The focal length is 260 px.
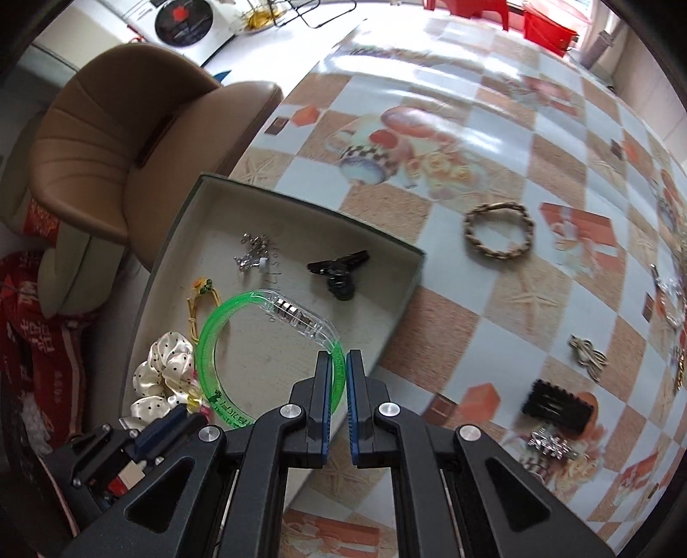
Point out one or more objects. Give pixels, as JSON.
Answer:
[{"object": "braided bracelet", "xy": [500, 236]}, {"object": "green bangle", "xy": [209, 351]}]

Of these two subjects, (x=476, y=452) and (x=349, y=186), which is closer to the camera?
(x=476, y=452)

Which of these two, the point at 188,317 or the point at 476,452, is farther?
the point at 188,317

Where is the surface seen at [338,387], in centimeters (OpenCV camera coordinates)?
(0.1, 4.6, 12.3)

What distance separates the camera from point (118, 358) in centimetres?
105.5

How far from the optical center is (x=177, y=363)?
8.08 inches

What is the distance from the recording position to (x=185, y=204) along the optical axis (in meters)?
0.210

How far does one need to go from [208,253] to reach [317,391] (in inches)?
7.62

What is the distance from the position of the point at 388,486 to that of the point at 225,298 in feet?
0.686

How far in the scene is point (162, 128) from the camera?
49.2cm

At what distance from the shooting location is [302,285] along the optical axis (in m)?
0.200

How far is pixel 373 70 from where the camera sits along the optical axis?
0.217 metres

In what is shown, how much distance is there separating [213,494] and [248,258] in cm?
18.8

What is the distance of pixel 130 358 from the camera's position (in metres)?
0.209

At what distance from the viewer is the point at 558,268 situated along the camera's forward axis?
0.505 ft

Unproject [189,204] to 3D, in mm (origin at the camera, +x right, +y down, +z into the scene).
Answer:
(-139, -84, 211)

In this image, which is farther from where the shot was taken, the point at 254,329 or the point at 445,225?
the point at 254,329

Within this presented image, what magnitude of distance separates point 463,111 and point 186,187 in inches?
18.98
